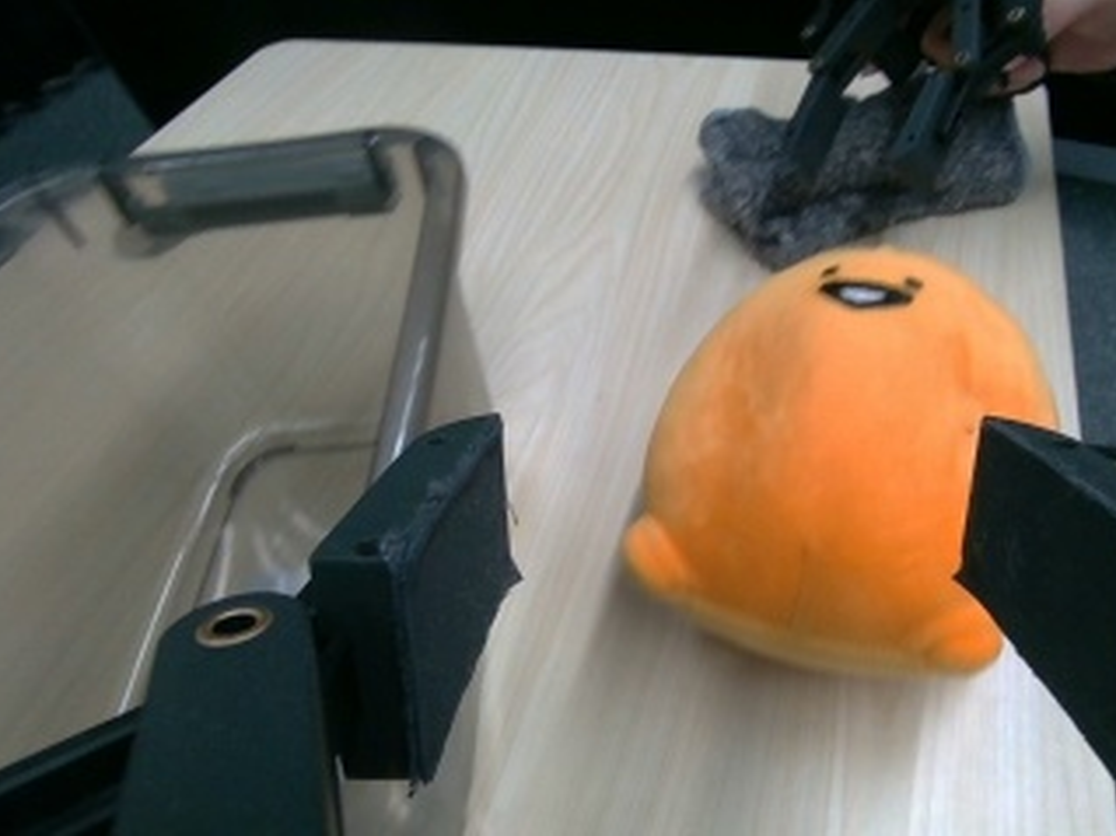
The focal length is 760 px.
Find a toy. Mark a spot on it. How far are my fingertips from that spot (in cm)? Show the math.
Where the fingertips would meet: pixel (736, 466), depth ≈ 11.4 cm
Toy: pixel (841, 459), depth ≈ 20.3 cm
Ahead = object depth - fingertip depth = 20.3 - 11.4 = 8.9 cm
Right of the fingertips ≈ 3.6 cm
Down from the fingertips ≈ 0.4 cm
Total distance = √(ahead² + right² + down²) = √(8.9² + 3.6² + 0.4²) = 9.6 cm
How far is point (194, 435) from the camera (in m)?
0.326
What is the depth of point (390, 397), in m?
0.178
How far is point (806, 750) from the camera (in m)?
0.245
